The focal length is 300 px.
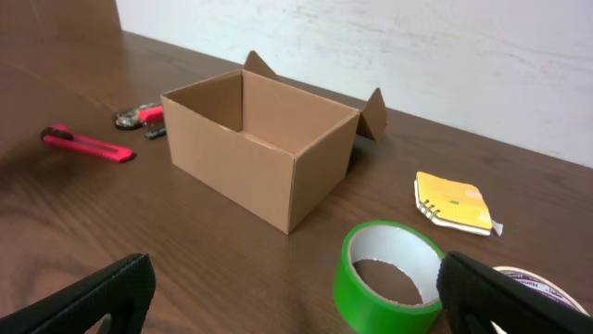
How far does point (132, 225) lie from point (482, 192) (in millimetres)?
436

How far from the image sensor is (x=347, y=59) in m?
0.61

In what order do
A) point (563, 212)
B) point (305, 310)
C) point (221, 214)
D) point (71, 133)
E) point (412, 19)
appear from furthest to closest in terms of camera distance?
point (412, 19), point (71, 133), point (563, 212), point (221, 214), point (305, 310)

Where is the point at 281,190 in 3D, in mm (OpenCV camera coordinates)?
(-12, 24, 288)

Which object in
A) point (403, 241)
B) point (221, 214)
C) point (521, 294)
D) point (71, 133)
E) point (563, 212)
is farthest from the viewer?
point (71, 133)

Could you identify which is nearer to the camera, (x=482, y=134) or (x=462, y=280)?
(x=462, y=280)

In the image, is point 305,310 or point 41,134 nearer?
point 305,310

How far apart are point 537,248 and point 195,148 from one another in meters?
0.40

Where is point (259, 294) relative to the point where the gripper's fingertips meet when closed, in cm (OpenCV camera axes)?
(-2.9, 7.7, 16.5)

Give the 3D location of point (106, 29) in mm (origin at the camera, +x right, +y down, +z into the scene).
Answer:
(-568, -412, 901)

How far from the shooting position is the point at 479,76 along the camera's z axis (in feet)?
1.65

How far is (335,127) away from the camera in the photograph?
307 millimetres

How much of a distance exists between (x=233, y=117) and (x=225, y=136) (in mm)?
160

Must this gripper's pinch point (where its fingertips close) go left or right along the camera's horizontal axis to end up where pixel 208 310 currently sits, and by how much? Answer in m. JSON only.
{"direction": "left", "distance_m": 0.070}

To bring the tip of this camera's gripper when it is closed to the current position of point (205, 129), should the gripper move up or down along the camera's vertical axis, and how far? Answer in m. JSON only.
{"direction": "up", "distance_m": 0.073}

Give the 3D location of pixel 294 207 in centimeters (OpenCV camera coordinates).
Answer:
(0.0, 4.2, 30.1)

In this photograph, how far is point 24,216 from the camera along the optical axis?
306mm

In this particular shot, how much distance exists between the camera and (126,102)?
20.81 inches

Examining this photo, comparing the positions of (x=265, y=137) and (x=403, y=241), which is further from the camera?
(x=265, y=137)

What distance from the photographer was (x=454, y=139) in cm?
52.5

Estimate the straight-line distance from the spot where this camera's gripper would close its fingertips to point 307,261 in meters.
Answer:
0.21

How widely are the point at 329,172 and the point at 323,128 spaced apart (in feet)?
0.24

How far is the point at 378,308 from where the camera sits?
214 millimetres

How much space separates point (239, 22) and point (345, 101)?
0.32 meters

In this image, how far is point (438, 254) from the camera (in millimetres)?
251

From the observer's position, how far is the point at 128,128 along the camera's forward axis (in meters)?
0.45

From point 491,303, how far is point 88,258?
0.32 m
